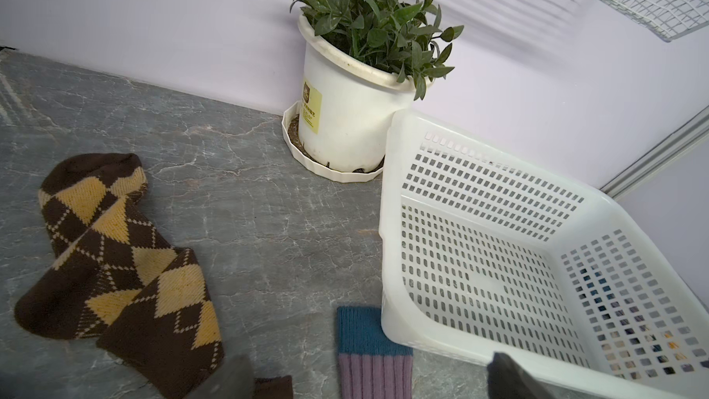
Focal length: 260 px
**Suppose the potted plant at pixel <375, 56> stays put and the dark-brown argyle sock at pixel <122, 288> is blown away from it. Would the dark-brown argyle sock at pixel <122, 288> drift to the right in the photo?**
no

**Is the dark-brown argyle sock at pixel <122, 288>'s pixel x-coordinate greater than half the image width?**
no

